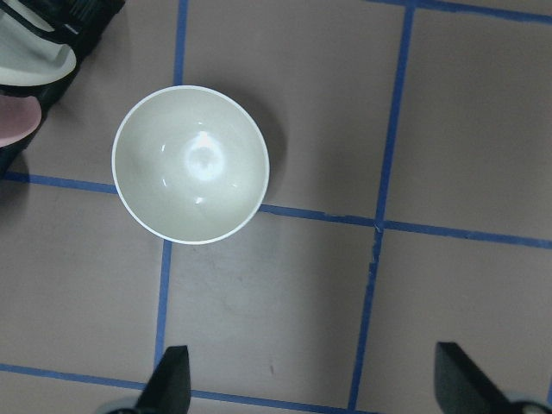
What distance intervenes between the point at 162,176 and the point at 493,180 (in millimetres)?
370

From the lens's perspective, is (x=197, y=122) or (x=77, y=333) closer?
(x=197, y=122)

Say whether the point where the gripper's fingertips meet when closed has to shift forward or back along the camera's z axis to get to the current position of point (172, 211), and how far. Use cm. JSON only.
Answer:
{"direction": "forward", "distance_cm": 27.0}

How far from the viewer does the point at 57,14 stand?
40.2 cm

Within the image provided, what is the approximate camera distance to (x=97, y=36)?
0.428m

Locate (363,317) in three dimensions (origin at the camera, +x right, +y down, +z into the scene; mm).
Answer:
(101, 130, 475)

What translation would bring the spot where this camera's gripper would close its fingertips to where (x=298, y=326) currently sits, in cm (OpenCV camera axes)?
(1.2, 8.3, 31.8)

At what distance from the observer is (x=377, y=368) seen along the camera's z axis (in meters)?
0.484

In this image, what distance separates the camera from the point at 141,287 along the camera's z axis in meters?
0.474

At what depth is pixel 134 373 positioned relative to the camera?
0.490m

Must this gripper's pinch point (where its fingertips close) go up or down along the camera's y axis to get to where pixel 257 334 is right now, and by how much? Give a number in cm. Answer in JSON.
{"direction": "down", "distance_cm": 9.3}

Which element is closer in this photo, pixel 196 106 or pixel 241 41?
pixel 196 106

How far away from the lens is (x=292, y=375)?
0.487m

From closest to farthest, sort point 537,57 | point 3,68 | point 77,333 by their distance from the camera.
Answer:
1. point 3,68
2. point 537,57
3. point 77,333

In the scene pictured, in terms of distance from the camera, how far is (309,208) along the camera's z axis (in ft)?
1.500

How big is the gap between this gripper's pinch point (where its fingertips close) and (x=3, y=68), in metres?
0.305

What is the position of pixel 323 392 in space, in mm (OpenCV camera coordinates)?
(55, 226, 491)

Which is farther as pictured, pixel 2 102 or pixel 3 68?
pixel 2 102

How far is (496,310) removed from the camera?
0.471 m

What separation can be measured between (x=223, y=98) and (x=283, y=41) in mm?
110

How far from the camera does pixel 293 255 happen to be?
466 millimetres

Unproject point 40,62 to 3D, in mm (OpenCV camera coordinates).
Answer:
(-232, -143, 389)

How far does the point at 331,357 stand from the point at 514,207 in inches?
10.79

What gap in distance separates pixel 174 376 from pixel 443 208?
1.307ft

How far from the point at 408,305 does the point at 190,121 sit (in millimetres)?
326

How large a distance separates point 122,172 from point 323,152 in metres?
0.212

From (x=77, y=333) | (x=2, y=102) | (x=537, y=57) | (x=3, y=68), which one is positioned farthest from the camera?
(x=77, y=333)
